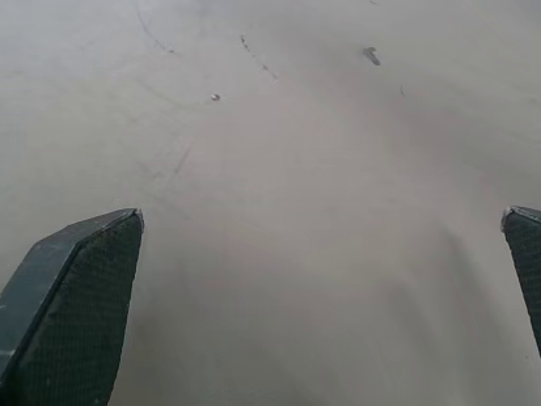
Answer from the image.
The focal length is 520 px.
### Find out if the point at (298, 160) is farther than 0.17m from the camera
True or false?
false

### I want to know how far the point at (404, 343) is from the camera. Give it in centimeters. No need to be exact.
11cm

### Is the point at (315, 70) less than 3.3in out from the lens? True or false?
false

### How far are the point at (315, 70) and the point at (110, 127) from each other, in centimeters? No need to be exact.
6cm

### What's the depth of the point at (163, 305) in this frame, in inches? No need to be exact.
4in

